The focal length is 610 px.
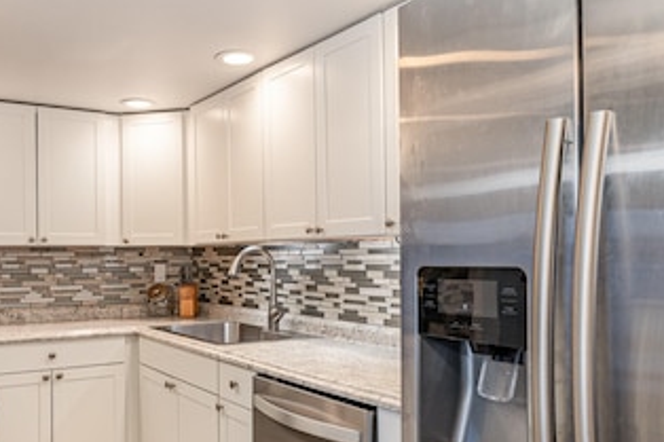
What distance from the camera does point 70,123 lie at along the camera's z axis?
3.47 meters

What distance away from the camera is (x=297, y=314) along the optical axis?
315 centimetres

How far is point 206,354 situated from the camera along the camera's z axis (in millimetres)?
2511

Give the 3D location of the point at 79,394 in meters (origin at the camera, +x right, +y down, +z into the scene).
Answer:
(-1.32, 0.90, 2.99)

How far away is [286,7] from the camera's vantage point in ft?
7.32

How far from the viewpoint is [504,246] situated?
3.95ft

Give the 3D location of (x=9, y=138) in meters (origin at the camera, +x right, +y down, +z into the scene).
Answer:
(-1.81, -0.46, 3.27)

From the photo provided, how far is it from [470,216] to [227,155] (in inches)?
84.3

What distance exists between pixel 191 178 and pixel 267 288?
80cm

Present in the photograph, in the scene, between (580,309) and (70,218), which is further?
(70,218)

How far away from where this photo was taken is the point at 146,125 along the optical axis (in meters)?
3.64

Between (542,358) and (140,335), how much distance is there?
253 centimetres

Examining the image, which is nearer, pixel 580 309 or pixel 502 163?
pixel 580 309

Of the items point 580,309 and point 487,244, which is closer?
point 580,309

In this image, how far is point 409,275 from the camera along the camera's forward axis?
141 cm

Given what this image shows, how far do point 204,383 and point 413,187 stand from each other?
155 centimetres

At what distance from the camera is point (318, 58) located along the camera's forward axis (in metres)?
2.56

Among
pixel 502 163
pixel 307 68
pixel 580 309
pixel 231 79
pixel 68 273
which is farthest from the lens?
pixel 68 273

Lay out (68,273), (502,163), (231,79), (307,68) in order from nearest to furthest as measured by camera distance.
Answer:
(502,163)
(307,68)
(231,79)
(68,273)

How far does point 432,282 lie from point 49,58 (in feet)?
6.97

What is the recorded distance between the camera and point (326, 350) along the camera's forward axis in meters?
2.55

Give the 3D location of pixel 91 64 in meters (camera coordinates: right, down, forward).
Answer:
(-1.11, -0.72, 2.74)

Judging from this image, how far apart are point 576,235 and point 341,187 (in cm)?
144
